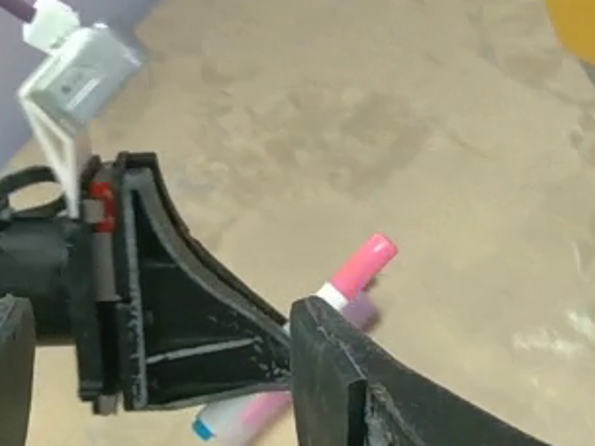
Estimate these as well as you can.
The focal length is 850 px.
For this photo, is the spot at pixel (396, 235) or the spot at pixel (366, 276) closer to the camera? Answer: spot at pixel (366, 276)
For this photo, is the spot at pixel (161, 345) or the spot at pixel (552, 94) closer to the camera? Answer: spot at pixel (161, 345)
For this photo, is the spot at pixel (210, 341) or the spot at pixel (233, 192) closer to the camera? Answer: spot at pixel (210, 341)
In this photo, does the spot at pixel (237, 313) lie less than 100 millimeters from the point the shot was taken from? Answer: no
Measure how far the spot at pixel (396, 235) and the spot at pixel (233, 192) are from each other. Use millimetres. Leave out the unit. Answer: 143
